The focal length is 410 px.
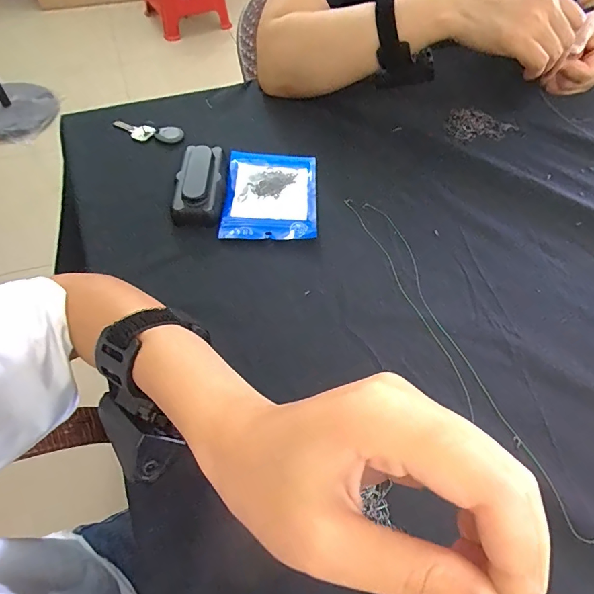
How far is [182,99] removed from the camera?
1.876 feet

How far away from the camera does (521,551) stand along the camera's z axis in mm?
106

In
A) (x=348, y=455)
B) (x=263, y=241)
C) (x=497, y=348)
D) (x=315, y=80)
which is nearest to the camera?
(x=348, y=455)

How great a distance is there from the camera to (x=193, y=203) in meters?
0.414

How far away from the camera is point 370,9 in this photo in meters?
0.461

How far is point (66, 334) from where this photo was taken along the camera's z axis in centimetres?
27.2

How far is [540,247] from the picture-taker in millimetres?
430

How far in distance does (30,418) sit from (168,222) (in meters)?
0.223

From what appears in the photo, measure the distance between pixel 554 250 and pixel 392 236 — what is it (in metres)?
0.170

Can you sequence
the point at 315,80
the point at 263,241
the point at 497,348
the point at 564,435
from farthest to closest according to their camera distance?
1. the point at 315,80
2. the point at 263,241
3. the point at 497,348
4. the point at 564,435

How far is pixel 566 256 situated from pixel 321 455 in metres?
0.417

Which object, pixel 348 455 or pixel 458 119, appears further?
pixel 458 119

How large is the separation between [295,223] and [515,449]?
0.276m

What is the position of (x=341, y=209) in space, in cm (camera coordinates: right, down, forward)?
(4.9, -9.5, 44.7)

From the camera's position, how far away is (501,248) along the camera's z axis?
42.6 centimetres

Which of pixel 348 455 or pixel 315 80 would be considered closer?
pixel 348 455

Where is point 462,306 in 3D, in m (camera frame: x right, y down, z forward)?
(0.154, 0.008, 0.381)

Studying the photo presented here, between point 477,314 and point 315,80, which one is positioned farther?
point 315,80

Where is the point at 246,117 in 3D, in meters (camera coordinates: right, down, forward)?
(-0.069, -0.247, 0.564)

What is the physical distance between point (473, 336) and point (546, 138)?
34.1 centimetres

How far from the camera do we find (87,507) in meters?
0.496

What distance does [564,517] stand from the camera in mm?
284

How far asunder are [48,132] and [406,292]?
190.2 cm
